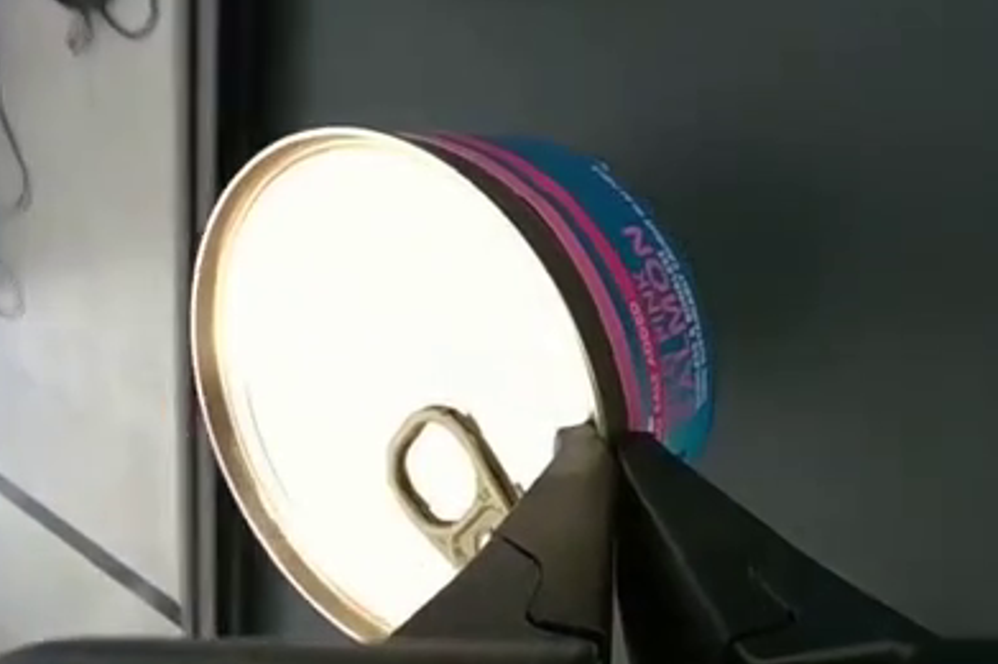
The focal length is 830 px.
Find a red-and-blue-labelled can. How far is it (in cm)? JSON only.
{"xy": [580, 218], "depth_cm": 11.6}
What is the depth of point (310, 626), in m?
0.305
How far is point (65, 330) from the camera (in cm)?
198.0
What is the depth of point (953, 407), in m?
0.171
